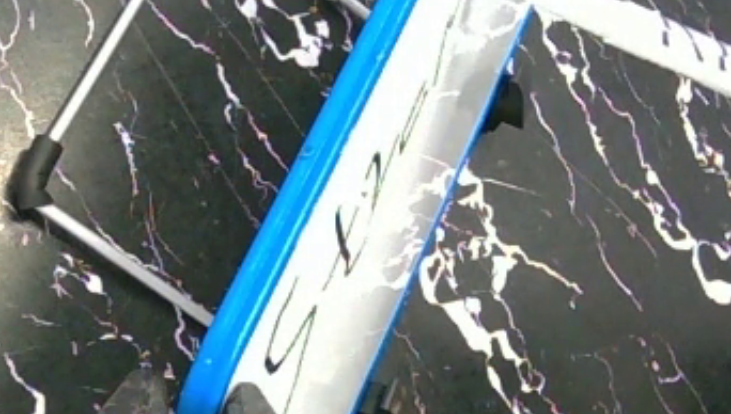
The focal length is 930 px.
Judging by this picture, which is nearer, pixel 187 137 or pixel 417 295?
pixel 187 137

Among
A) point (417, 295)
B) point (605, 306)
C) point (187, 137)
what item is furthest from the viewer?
point (605, 306)

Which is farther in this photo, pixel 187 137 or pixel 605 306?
pixel 605 306

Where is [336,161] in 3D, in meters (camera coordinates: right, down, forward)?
(-0.005, -0.007, 0.146)

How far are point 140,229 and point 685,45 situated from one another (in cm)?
18.7

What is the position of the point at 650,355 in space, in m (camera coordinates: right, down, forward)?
(0.133, 0.072, 0.463)

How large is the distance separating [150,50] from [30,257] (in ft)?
0.304

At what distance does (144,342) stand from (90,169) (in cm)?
6.5

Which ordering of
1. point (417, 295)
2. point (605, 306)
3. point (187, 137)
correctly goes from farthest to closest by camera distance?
point (605, 306)
point (417, 295)
point (187, 137)

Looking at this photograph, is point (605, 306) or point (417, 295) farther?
point (605, 306)

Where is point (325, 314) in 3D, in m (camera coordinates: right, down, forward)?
(-0.009, 0.023, 0.194)

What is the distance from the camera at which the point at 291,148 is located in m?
0.372

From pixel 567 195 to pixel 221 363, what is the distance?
1.130 feet

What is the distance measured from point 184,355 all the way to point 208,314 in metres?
0.018

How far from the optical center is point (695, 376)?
0.478 m

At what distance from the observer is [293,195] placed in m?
0.140

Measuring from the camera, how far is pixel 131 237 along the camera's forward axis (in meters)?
0.325

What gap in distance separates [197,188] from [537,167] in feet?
0.567

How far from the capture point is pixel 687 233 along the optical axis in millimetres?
494

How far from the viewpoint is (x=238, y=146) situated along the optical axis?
14.10 inches

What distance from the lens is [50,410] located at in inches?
11.63

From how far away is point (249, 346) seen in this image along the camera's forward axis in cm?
13.3

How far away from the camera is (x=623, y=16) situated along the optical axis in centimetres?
22.5
